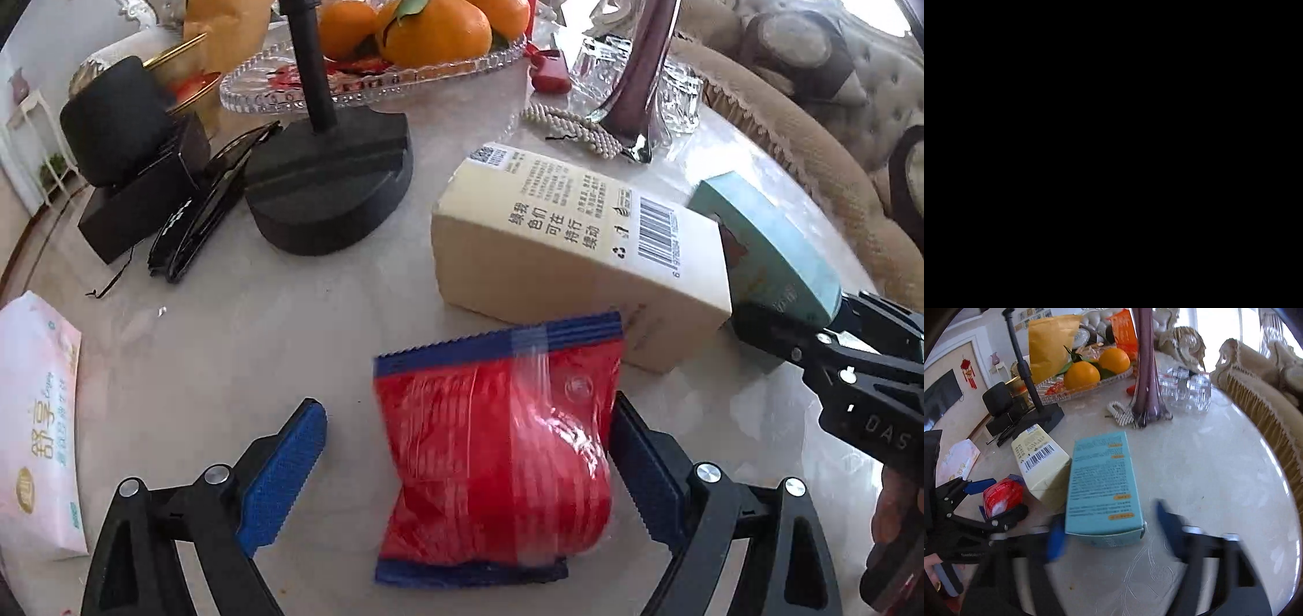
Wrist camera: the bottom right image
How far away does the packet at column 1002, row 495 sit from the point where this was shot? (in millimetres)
Approx. 106 millimetres.

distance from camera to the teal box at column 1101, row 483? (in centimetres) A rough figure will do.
Approx. 10 centimetres.

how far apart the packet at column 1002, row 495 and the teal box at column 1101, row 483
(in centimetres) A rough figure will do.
Approx. 10 centimetres.

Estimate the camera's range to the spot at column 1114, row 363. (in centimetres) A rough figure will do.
Approx. 26 centimetres.

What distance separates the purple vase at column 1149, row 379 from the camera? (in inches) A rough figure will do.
Approx. 7 inches.

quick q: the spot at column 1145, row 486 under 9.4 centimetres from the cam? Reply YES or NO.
NO.

